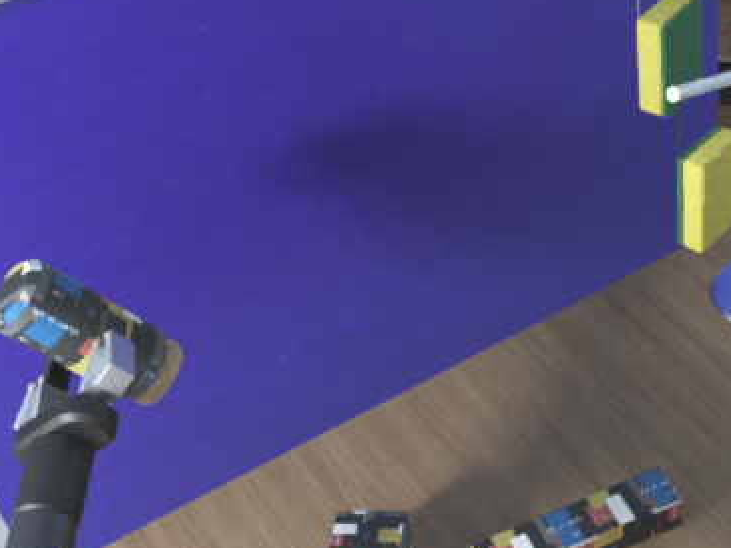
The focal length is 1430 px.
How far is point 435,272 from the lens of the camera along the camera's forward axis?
1603 mm

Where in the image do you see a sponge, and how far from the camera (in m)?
[670, 48], 1.411 m

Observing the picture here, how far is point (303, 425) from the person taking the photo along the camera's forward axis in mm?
1631

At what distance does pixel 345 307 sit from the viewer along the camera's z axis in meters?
1.566

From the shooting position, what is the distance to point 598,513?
4.205ft
